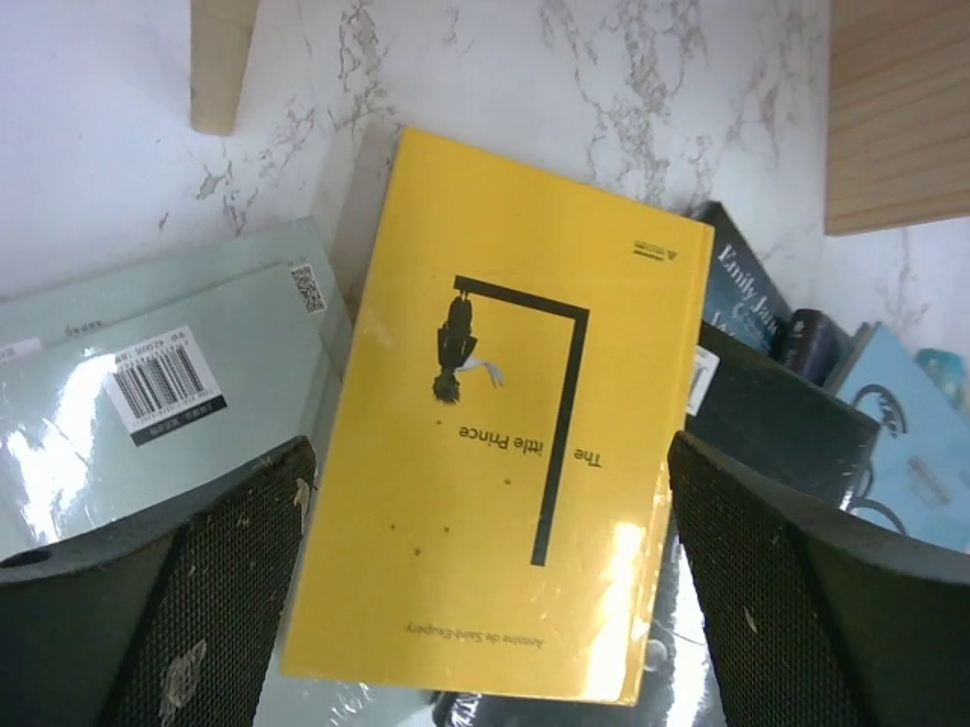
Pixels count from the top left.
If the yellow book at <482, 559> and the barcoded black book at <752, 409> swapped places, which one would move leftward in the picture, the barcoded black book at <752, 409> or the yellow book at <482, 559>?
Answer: The barcoded black book
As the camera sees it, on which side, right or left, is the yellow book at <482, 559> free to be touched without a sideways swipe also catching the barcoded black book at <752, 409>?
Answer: Left
